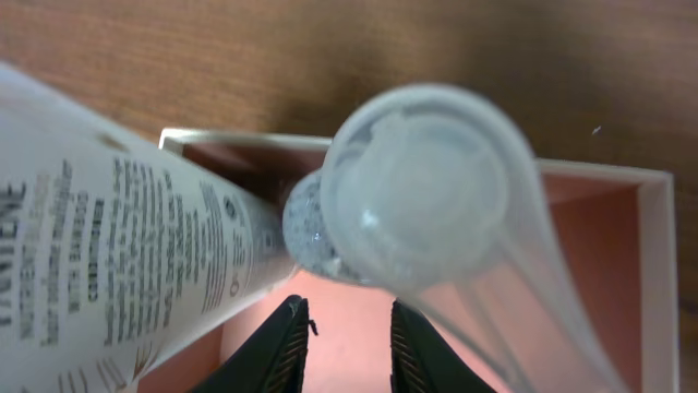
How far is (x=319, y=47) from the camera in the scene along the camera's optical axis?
239 mm

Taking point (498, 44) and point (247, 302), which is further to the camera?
point (498, 44)

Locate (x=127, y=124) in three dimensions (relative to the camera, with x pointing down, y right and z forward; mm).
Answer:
(-48, -151, 242)

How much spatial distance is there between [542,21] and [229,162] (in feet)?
0.711

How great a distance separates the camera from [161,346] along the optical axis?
0.265ft

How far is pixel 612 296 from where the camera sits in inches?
5.28

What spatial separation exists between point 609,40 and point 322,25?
7.32 inches

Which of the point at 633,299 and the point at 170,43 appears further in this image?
the point at 170,43

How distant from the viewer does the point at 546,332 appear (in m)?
0.200

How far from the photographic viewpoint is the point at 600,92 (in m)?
0.220

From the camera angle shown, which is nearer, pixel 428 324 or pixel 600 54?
pixel 428 324

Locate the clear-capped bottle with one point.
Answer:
(424, 187)

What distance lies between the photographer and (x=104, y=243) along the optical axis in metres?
0.065

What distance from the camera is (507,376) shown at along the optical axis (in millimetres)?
200

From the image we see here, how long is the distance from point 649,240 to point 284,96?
20.3 cm

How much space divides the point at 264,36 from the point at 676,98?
0.872 feet

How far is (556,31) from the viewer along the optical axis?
228 millimetres

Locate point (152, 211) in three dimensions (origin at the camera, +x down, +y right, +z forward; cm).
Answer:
(0.4, -4.2, 7.7)
